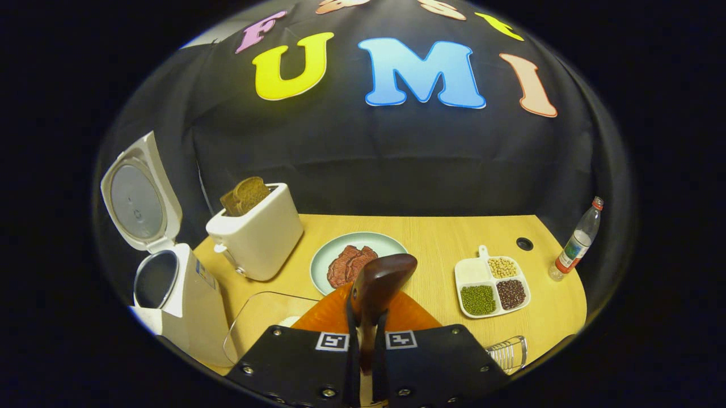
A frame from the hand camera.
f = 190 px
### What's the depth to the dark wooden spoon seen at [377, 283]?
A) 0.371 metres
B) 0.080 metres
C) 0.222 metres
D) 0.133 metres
B)

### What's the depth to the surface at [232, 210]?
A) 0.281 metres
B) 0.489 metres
A)

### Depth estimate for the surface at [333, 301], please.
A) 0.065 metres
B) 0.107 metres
B)

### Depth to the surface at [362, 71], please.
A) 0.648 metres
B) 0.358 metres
B)

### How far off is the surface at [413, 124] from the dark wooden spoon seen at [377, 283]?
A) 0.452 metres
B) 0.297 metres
A)

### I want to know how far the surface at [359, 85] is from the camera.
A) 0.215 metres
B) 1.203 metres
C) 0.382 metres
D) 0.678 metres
C)

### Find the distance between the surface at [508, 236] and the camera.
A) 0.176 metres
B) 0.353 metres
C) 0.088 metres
B)

